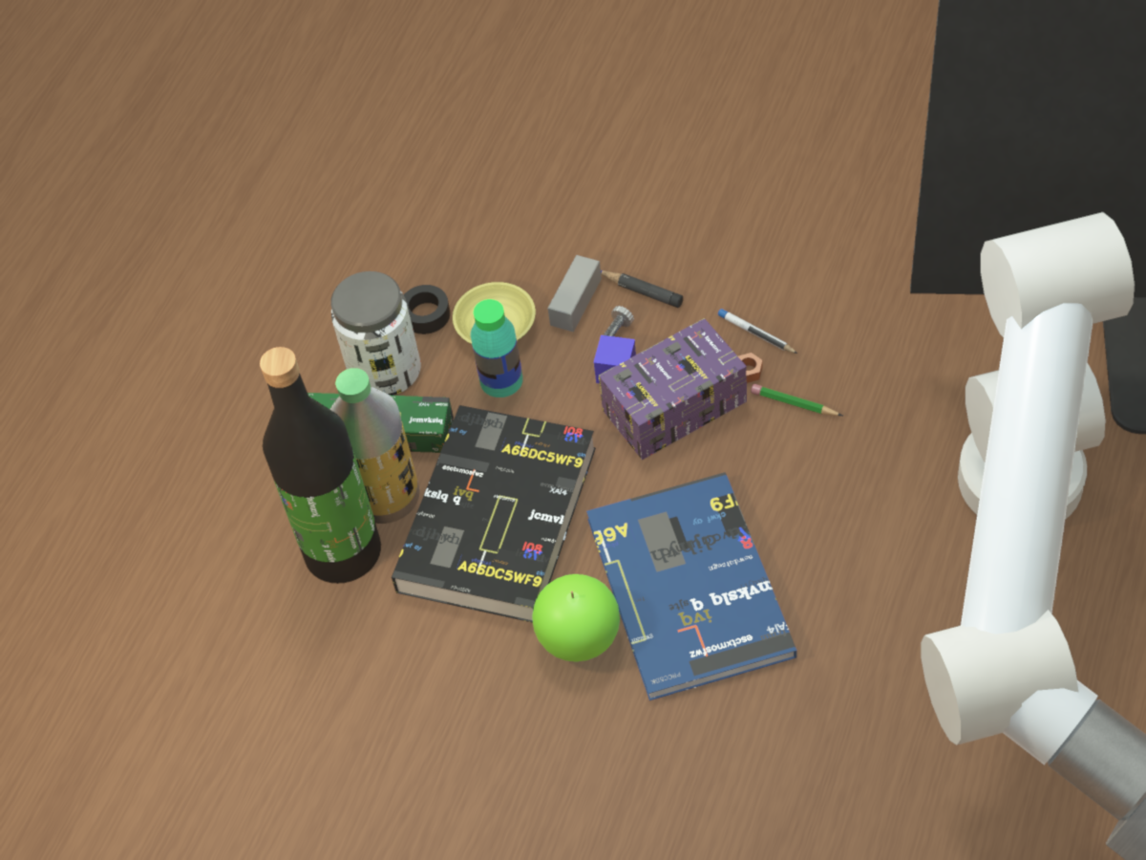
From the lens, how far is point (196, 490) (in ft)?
6.182

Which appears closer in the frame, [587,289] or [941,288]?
[941,288]

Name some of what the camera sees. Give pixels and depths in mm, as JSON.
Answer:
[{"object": "pencil", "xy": [793, 400], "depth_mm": 1877}, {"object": "box", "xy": [673, 388], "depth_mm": 1834}]

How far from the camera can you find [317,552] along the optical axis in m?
1.765

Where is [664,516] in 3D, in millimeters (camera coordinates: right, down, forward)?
(87, 82, 1804)

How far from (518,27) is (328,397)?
1.923 ft

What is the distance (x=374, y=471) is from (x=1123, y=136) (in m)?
0.733

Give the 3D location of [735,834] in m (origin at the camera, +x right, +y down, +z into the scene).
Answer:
(0.140, 0.348, 1.629)

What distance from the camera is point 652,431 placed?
183.4 cm

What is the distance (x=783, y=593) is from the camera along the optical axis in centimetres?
176.2

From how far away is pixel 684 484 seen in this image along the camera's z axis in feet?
5.982

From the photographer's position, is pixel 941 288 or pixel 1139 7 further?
pixel 941 288

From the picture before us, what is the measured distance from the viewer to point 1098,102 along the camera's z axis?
62.53 inches

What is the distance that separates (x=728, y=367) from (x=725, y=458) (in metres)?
0.089

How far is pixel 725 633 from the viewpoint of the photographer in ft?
5.664

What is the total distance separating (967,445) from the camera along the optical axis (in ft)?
5.901

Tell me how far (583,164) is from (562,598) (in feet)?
1.967

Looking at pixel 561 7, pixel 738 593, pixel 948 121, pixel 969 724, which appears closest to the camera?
pixel 969 724
